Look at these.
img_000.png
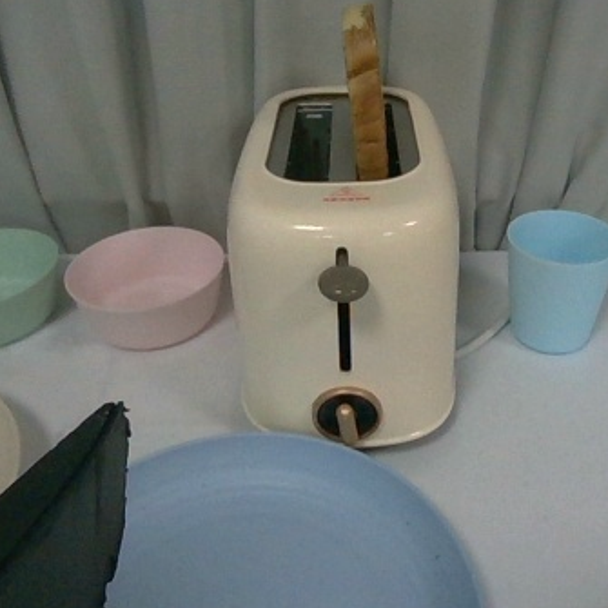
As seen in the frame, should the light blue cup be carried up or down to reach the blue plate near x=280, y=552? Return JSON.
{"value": "down"}
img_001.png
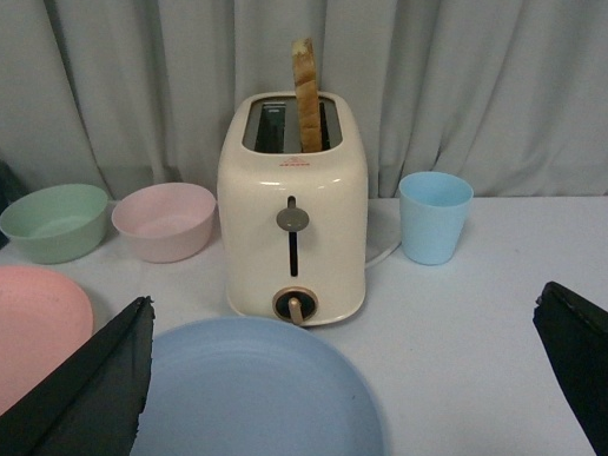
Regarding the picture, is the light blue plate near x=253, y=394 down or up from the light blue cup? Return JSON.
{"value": "down"}
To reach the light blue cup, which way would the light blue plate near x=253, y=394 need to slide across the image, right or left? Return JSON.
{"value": "right"}
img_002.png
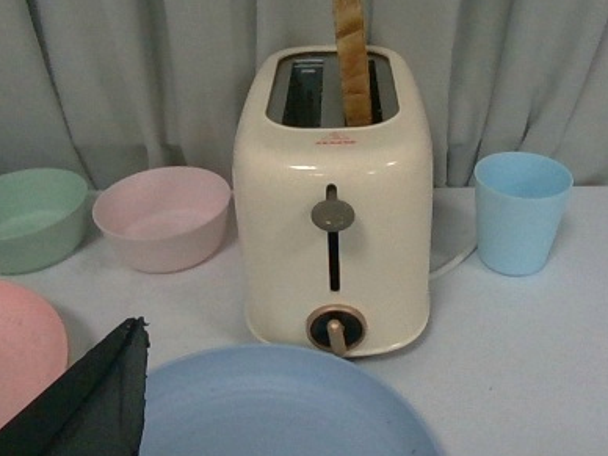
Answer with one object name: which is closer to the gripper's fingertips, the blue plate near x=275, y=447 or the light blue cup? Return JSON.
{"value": "blue plate"}
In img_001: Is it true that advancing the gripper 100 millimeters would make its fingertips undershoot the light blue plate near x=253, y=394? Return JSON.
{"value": true}
